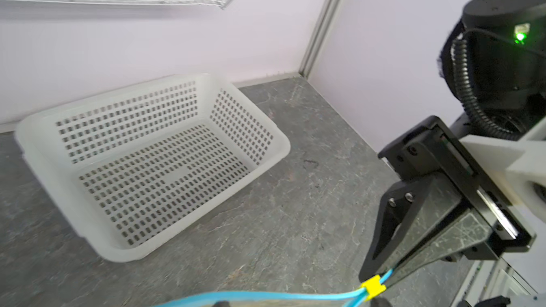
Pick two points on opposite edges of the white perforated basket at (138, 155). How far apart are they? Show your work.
True span ≈ 36.0 cm
Edge pixels: (58, 206), (231, 84)
Apparent span = √((231 - 58)² + (206 - 84)²) = 212 px
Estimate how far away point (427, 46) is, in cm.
68.8
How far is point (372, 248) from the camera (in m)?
0.191
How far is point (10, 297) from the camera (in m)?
0.347
